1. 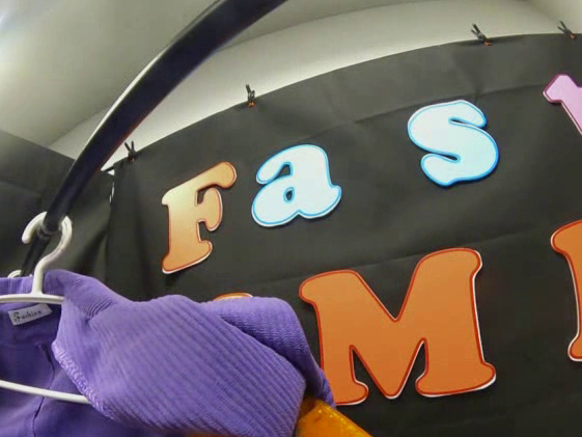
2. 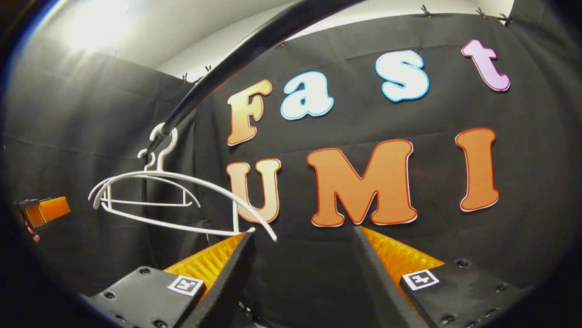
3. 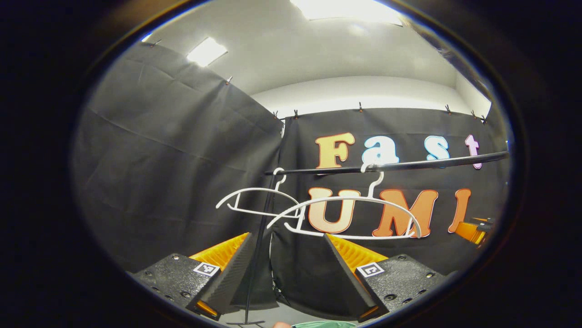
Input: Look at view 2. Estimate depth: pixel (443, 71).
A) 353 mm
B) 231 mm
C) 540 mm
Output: C
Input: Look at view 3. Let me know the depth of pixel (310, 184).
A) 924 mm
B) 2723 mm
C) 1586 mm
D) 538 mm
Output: A
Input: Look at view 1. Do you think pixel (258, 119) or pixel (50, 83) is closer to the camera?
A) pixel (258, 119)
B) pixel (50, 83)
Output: A
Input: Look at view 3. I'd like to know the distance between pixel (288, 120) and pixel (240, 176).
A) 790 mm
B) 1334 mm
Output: A
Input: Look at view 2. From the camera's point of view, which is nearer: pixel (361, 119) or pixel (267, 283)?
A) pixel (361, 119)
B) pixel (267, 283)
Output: A
